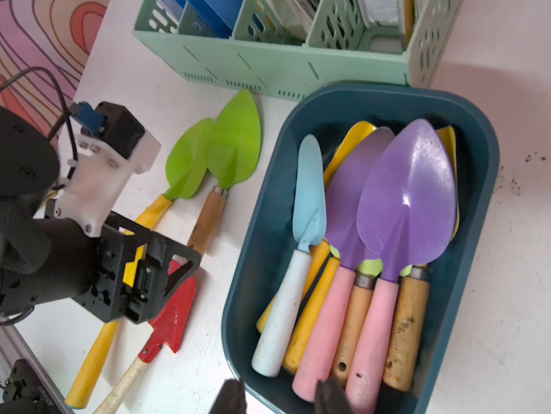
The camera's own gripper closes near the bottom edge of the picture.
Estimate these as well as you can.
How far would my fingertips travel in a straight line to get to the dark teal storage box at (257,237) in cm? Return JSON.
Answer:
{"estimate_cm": 18.5}
